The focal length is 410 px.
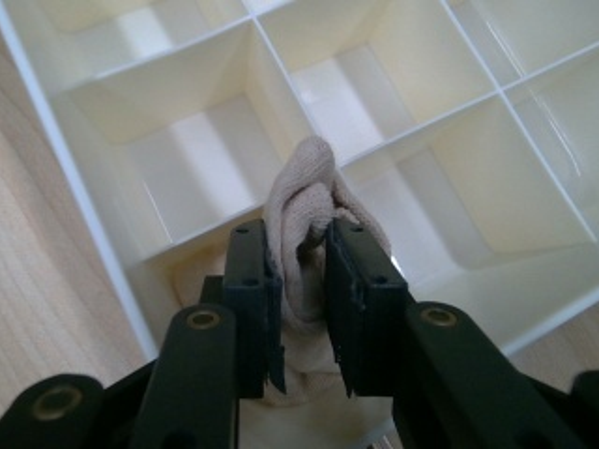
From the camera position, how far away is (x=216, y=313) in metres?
0.067

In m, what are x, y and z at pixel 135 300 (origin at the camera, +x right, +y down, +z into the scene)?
(-0.034, 0.016, 0.082)

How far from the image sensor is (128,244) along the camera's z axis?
0.106m

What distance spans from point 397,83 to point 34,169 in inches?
6.26

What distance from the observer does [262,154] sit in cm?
17.2

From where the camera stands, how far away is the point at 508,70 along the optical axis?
0.198 m

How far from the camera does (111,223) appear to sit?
0.095 metres

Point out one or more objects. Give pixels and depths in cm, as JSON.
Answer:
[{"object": "beige rolled cloth", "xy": [306, 201], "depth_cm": 9.4}]

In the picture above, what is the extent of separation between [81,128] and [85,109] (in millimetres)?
15

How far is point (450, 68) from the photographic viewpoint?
154mm

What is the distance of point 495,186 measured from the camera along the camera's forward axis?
162mm

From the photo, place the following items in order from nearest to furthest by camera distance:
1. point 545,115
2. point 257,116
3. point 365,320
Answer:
point 365,320 < point 257,116 < point 545,115

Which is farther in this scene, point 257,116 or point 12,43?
point 257,116

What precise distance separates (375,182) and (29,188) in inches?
5.66

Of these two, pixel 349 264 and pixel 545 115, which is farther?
pixel 545 115

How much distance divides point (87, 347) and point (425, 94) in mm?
168

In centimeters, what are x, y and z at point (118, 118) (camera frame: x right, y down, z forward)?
(-6.6, -3.9, 14.2)

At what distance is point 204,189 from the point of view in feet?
0.540
